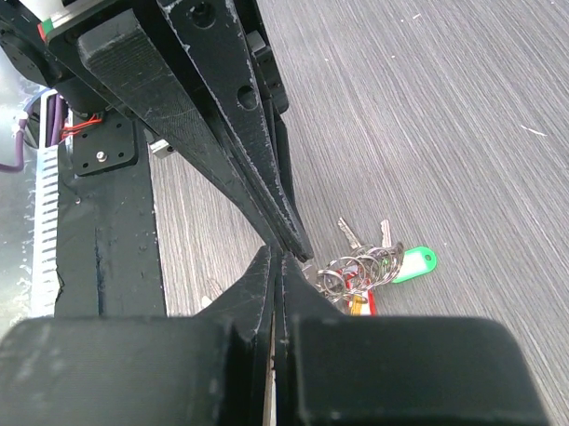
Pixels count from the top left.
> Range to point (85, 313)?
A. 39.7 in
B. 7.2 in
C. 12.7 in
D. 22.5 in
C.
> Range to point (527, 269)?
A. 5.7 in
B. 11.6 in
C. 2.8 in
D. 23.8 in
B.
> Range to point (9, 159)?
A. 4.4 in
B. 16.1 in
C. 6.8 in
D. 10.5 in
B.
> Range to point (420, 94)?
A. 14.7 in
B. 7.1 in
A.
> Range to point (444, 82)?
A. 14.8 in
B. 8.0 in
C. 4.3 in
A.
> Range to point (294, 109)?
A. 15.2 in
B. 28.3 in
A.
